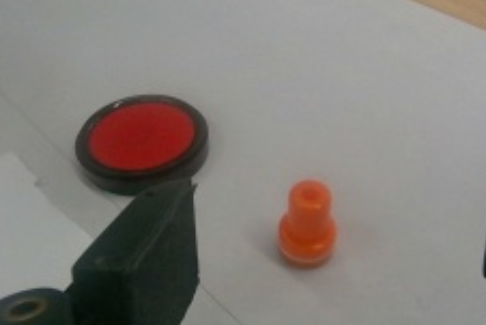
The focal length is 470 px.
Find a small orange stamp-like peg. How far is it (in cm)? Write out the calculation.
Pixel: (308, 224)
Edges: (307, 179), (307, 265)
Span in the image = 265 − 179 = 86 px
True span ≈ 3.9 cm
Depth = focal length × true span ÷ span in the image = 470 × 3.9 ÷ 86 = 21.3 cm
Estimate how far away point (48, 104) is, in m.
0.28
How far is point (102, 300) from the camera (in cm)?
6.8
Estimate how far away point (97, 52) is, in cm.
32.5
